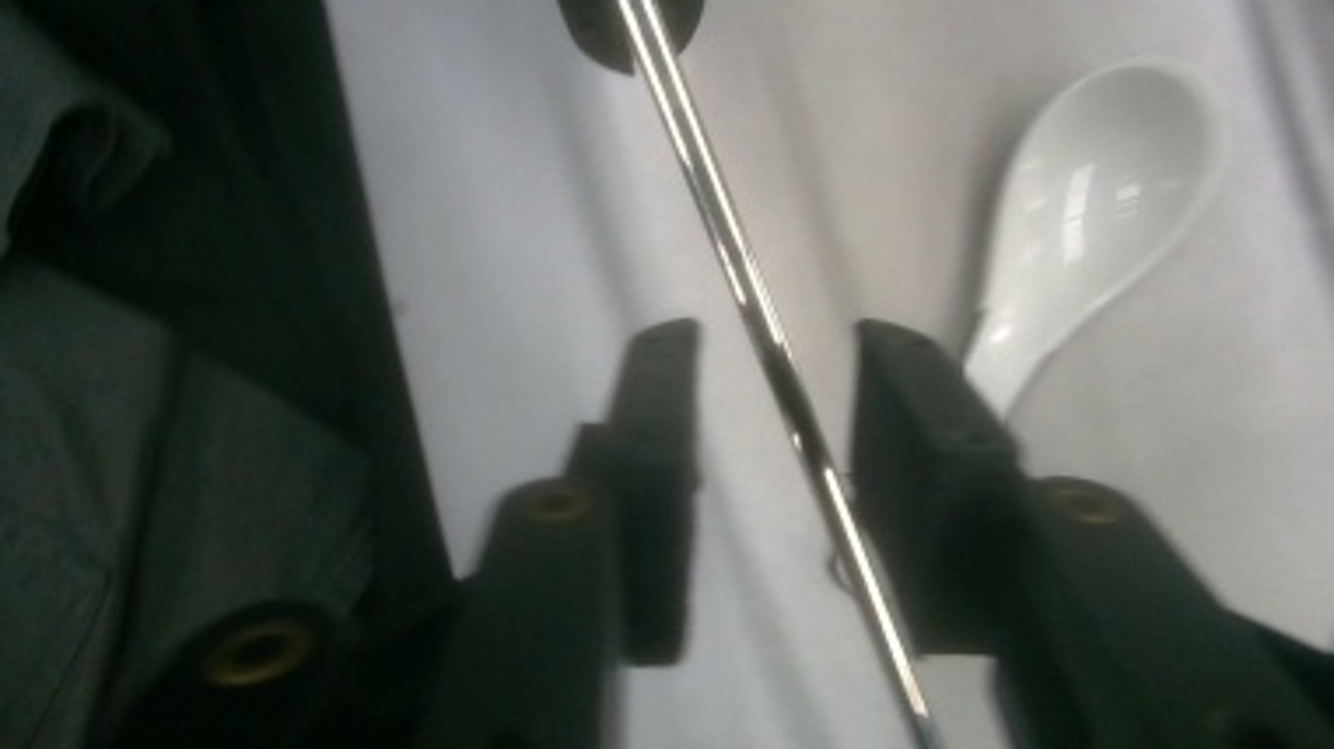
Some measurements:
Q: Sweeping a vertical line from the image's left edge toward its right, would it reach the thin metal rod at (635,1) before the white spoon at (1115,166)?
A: Yes.
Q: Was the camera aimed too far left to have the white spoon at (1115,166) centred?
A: Yes.
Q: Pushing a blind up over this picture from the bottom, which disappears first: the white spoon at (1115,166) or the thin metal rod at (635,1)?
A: The white spoon.
